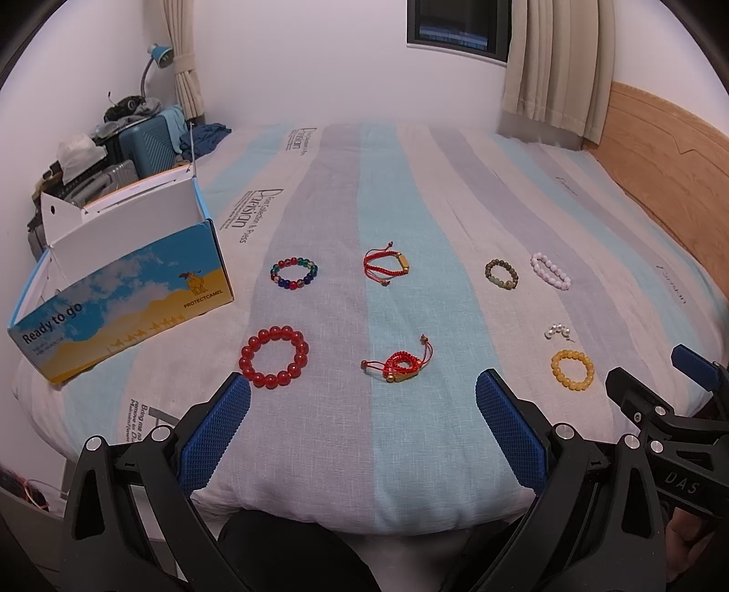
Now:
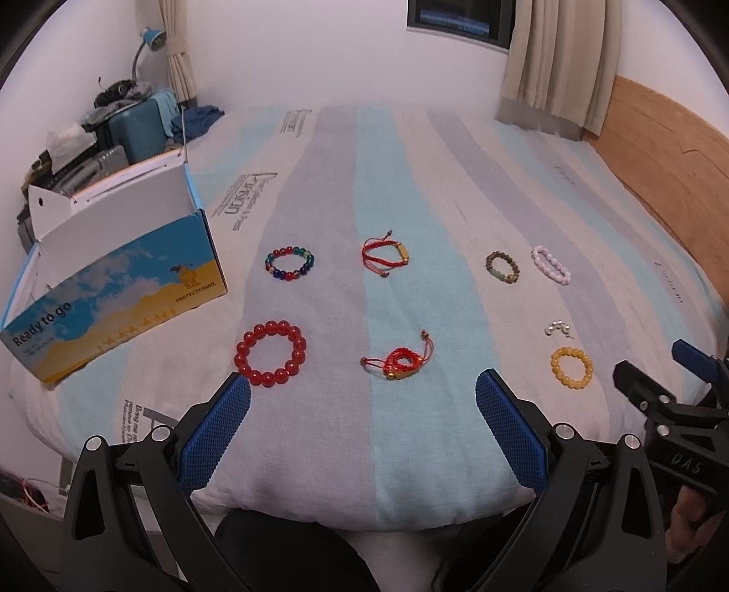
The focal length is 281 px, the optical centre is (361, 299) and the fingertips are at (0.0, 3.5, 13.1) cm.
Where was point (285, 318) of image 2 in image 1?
[289, 323]
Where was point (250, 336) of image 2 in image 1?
[254, 341]
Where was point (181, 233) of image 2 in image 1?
[189, 240]
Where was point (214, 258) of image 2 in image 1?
[221, 266]
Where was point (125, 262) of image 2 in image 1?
[136, 266]
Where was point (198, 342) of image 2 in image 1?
[204, 346]
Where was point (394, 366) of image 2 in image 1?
[394, 368]
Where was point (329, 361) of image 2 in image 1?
[332, 363]
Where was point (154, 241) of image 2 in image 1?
[164, 247]
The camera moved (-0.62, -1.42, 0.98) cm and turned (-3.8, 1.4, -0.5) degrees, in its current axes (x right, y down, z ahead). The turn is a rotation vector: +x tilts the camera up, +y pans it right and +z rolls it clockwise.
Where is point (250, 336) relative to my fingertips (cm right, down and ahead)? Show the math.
In image 1: (254, 341)
Lens distortion: small
With the camera's turn undone = (254, 341) rotated by (3.8, -1.4, 0.5) degrees = (247, 321)
Parallax in y = 321 − 336 = -15 px
Pixels from centre = 321 − 299 = 22 px
Depth = (focal length × move down − pixels from centre × move ahead) / parallax = (281 × (-1.42) − 22 × 0.98) / (-15) = (-399.02 − 21.56) / (-15) = -420.58 / (-15) = 28.0 cm
Right of the camera ≈ -11.9 cm
Down from the camera ≈ 4.0 cm
Offset = (right, down, depth) − fingertips = (-11.9, 4.0, 28.0) − (0.0, 3.5, 13.1) = (-11.9, 0.5, 14.9) cm
If I closed now, would that point be between the fingertips? no
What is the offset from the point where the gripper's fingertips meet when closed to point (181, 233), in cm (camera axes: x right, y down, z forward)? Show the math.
In image 1: (189, 240)
Lens distortion: too large to triangulate
Estimated depth ≈ 24.1 cm
Right of the camera ≈ -18.7 cm
Down from the camera ≈ -6.8 cm
Offset = (right, down, depth) − fingertips = (-18.7, -6.8, 24.1) − (0.0, 3.5, 13.1) = (-18.7, -10.3, 11.0) cm
If I closed now, would that point be between the fingertips? no
